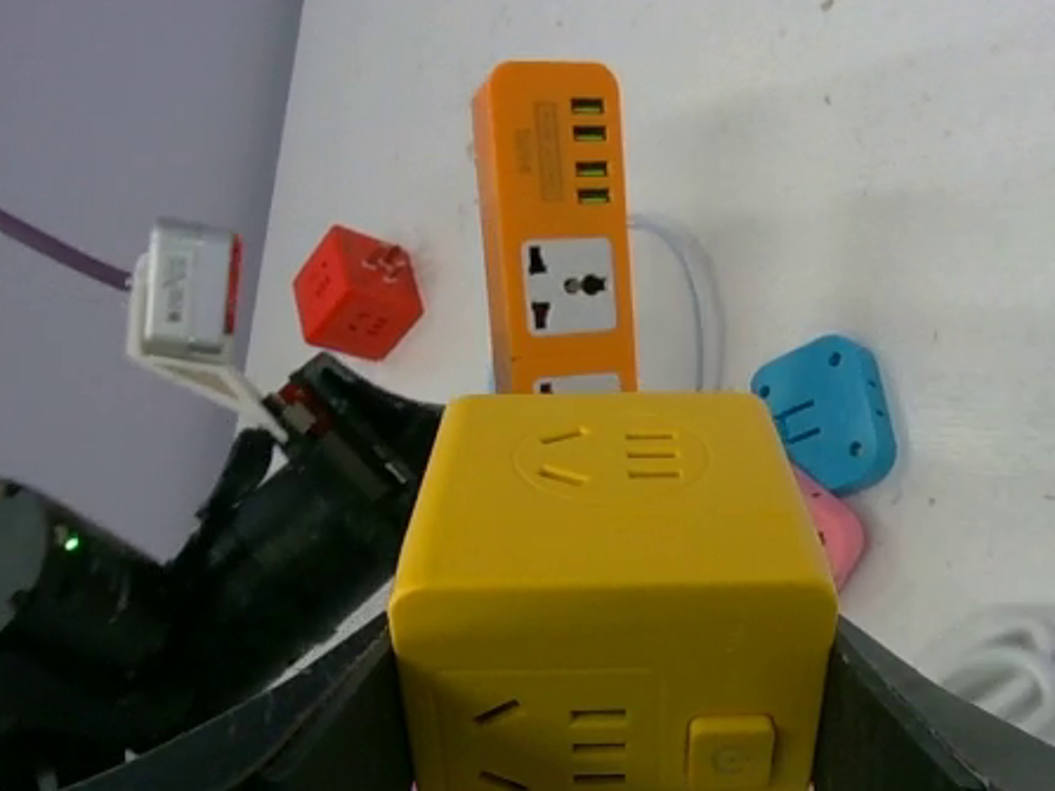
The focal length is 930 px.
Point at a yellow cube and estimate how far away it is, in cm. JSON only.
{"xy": [614, 603], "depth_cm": 11.5}
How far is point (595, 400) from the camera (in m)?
0.157
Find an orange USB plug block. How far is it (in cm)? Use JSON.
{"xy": [546, 114], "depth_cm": 32.8}
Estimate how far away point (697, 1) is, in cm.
48.1
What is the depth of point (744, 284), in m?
0.439
